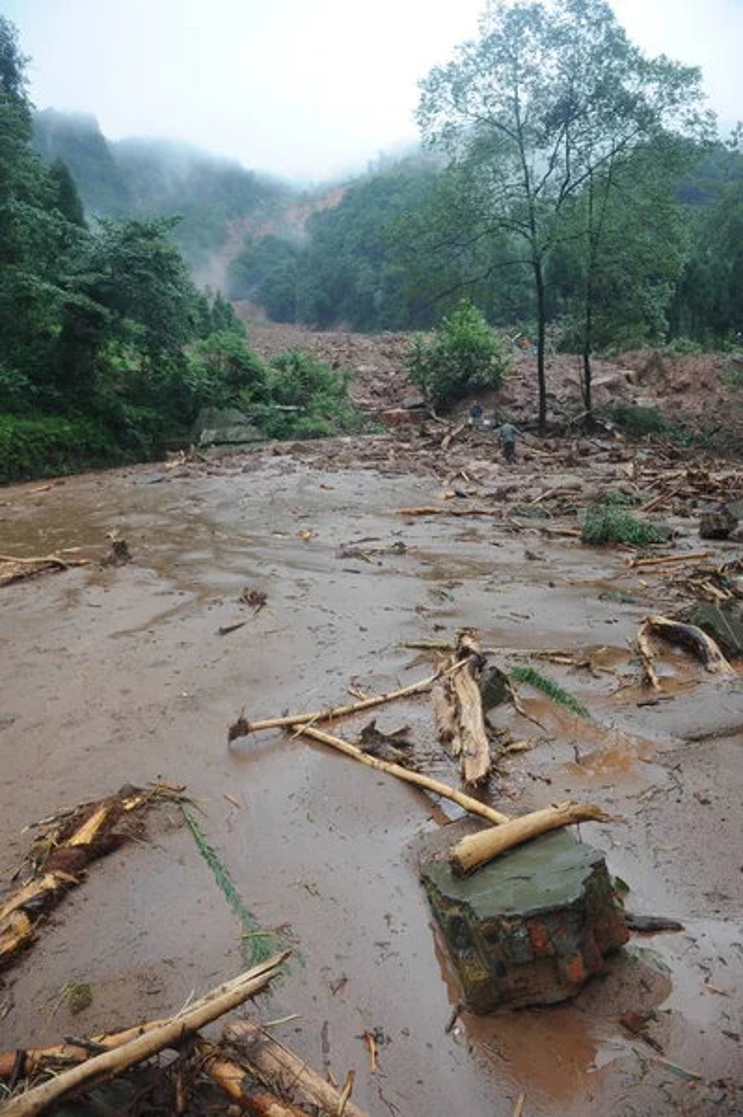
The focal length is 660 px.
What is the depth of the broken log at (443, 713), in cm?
336.3
